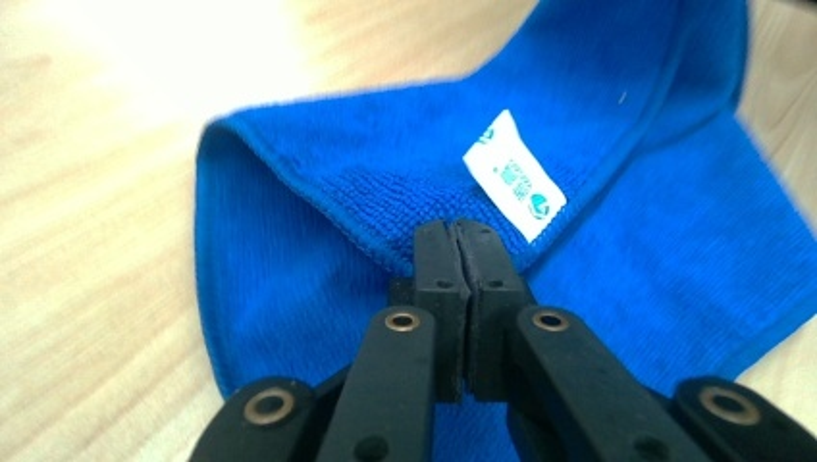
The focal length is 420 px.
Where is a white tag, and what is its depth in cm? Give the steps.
Position in the image: (521, 187)
Edges: (483, 133), (545, 226)
Apparent size = √((545 − 483)² + (226 − 133)²) = 112 px
True size ≈ 3.7 cm
Depth = focal length × true size / apparent size = 420 × 3.7 / 112 = 13.9 cm
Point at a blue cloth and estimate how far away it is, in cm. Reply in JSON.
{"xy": [673, 255], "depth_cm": 14.8}
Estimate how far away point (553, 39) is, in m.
0.19
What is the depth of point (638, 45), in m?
0.18
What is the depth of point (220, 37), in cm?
21.1
